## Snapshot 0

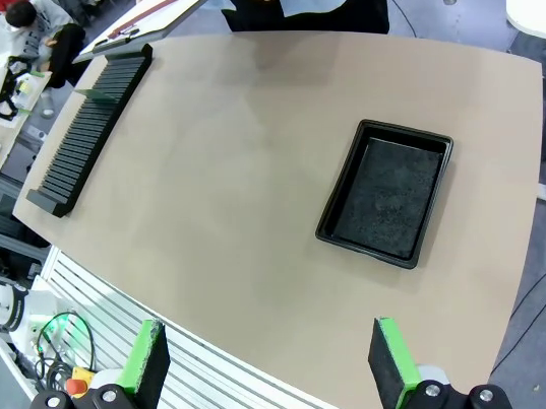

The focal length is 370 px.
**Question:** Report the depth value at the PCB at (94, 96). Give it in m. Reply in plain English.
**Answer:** It's about 0.843 m away.

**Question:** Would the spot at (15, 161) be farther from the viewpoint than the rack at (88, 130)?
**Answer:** Yes.

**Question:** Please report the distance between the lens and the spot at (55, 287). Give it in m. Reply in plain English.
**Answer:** Close to 0.918 m.

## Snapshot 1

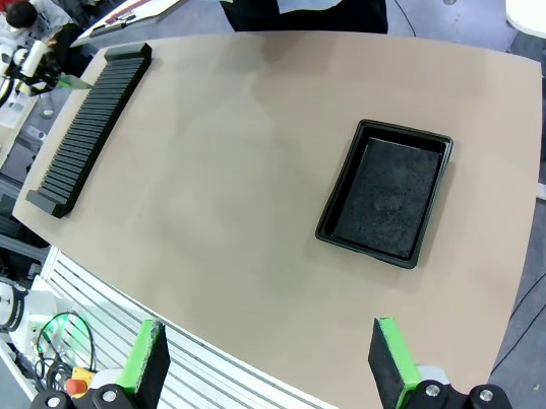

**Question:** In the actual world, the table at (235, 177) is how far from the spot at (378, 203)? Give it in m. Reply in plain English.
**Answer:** Roughly 0.243 m.

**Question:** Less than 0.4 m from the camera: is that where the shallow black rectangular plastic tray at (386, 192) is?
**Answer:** No.

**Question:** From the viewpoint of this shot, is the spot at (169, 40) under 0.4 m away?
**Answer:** No.

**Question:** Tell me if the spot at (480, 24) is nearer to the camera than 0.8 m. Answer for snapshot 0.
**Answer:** No.

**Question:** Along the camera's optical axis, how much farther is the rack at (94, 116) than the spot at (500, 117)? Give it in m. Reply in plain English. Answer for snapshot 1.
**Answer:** Close to 0.373 m.

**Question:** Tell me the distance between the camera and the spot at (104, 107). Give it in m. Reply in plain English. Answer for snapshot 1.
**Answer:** About 0.830 m from the camera.

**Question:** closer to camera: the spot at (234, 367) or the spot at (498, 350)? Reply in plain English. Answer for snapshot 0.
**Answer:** The spot at (498, 350), I think.

